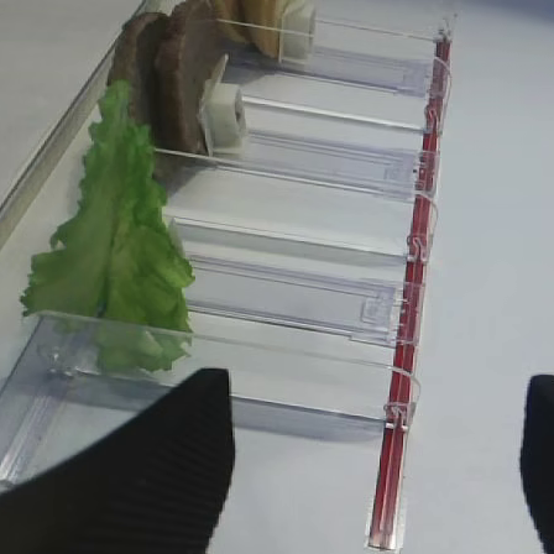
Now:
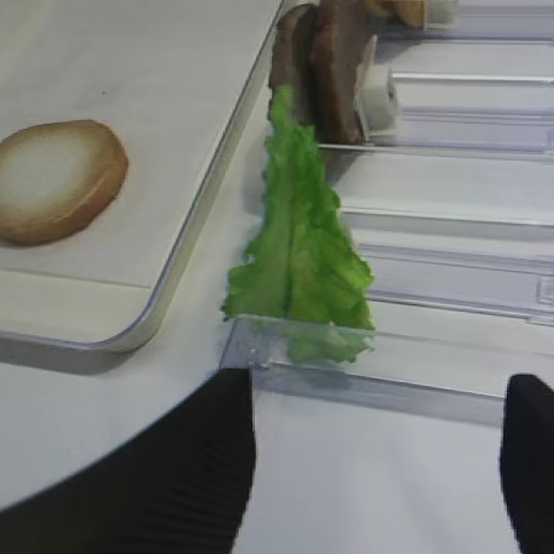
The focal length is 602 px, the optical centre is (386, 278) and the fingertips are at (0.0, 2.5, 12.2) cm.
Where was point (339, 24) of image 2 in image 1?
[188, 36]
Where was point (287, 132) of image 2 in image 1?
[117, 124]
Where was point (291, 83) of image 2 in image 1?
[130, 83]
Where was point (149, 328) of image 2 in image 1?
out of view
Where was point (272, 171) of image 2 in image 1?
[94, 157]
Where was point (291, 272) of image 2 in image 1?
[109, 273]
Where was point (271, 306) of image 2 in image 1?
[82, 306]
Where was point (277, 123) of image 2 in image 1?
[106, 112]
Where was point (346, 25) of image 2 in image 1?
[197, 40]
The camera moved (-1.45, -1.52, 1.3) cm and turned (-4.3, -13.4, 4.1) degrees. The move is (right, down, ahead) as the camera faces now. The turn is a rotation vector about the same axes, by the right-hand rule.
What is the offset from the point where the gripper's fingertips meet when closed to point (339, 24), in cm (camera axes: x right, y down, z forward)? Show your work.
In image 1: (188, 36)
Lens distortion: small
With the camera's turn undone = (188, 36) rotated by (4.3, 13.4, -4.1) degrees = (314, 5)
Parallax in x = 314 - 339 = -25 px
Pixels from centre = 314 - 386 = -72 px
Depth = (focal length * move right - pixels from centre * move ahead) / parallax = (602 * (-1.45) - (-72) * 1.3) / (-25) = (-872.9 - (-93.6)) / (-25) = -779.3 / (-25) = 31.2 cm
Right of the camera = (x - centre x) * depth / focal length = (339 - 386) * 31.2 / 602 = -2.4 cm
Down from the camera = (y - centre y) * depth / focal length = (24 - 278) * 31.2 / 602 = -13.2 cm
From the fingertips = (right, down, depth) - fingertips = (-2.4, -13.2, 31.2) - (0.0, 2.5, 12.2) = (-2.4, -15.7, 19.0) cm
If I closed now, would that point be between the fingertips? no
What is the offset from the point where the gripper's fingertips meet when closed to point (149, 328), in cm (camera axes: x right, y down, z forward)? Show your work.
In image 1: out of view, so can't triangulate
Estimated depth ~ 33.1 cm
Right of the camera = (x - centre x) * depth / focal length = (149 - 386) * 33.1 / 602 = -13.0 cm
Down from the camera = (y - centre y) * depth / focal length = (328 - 278) * 33.1 / 602 = 2.7 cm
From the fingertips = (right, down, depth) - fingertips = (-13.0, 2.7, 33.1) - (0.0, 2.5, 12.2) = (-13.0, 0.2, 20.9) cm
If I closed now, would that point be between the fingertips? no
